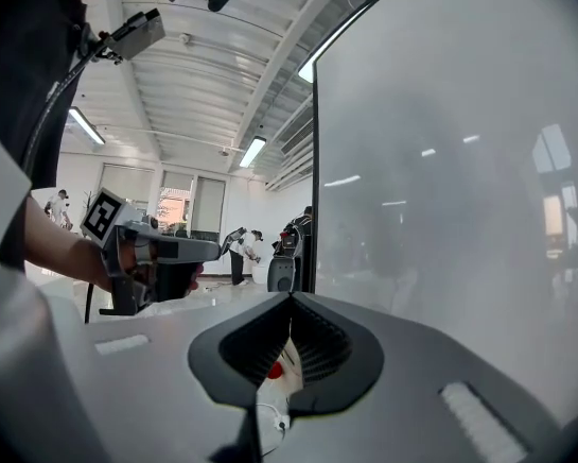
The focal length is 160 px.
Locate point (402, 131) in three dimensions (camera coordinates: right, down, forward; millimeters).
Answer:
(163, -139, 171)

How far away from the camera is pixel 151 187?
313.3cm

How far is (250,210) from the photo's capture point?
14.593 ft

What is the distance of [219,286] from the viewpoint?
3.460 m

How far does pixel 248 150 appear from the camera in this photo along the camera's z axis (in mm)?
2496

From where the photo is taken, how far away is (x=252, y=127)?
228.6cm

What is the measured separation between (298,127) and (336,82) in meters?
2.366

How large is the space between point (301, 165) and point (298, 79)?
1660mm

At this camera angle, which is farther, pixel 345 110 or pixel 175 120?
pixel 175 120

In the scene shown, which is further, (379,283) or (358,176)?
(358,176)

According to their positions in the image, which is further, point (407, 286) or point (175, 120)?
point (175, 120)

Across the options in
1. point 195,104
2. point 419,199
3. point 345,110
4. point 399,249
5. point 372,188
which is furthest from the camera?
point 195,104

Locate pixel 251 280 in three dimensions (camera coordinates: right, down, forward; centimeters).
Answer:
(-92.6, 124.6, 393.1)

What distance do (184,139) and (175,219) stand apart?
6.423 feet

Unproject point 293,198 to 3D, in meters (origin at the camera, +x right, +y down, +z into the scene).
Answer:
(0.106, -0.832, 3.910)

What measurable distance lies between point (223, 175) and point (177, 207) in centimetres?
147.6

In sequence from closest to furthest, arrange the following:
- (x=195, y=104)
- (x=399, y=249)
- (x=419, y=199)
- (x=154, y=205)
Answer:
1. (x=419, y=199)
2. (x=399, y=249)
3. (x=195, y=104)
4. (x=154, y=205)

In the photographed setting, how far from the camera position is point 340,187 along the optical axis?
282 millimetres

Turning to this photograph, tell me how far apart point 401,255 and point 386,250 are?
2.3cm

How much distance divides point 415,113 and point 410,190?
11.3 centimetres

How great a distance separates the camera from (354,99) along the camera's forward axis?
23.9 centimetres

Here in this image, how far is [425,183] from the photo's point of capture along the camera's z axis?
0.153 m

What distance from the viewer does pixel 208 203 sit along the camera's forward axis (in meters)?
4.009
